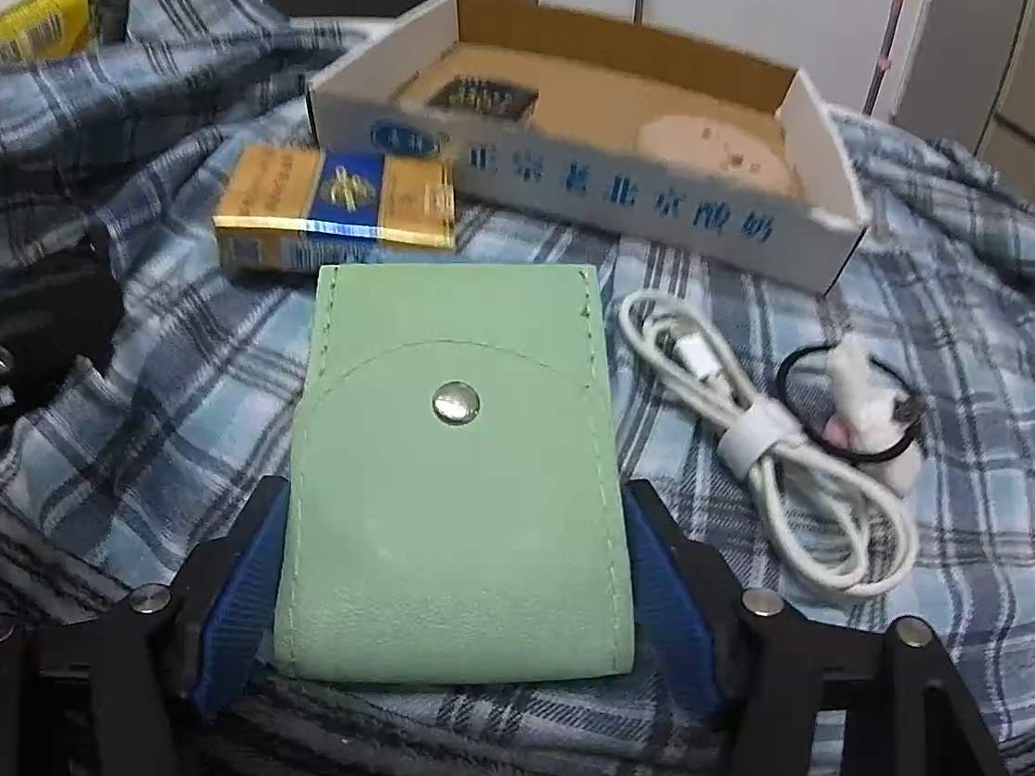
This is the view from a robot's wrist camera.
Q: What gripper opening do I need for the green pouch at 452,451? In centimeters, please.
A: 6.9 centimeters
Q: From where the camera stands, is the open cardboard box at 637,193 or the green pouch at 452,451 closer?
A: the green pouch
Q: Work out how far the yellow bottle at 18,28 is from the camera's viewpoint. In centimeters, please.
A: 19.2 centimeters
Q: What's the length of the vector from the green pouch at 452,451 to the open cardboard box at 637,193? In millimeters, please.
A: 141 millimeters
